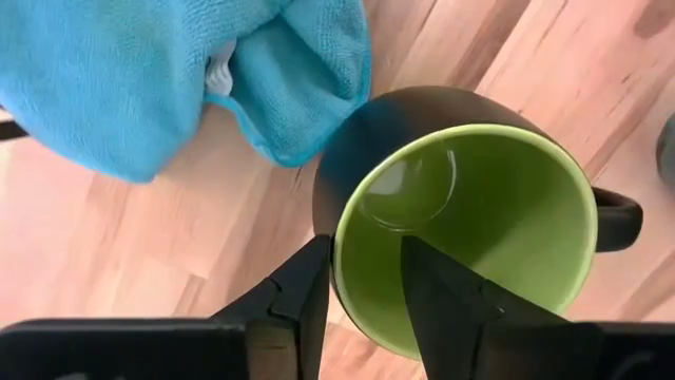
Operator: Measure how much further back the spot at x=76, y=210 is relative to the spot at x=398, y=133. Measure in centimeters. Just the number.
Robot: 11.0
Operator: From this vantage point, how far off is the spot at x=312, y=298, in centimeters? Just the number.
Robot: 6.9
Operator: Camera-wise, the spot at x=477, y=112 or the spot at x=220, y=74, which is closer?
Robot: spot at x=477, y=112
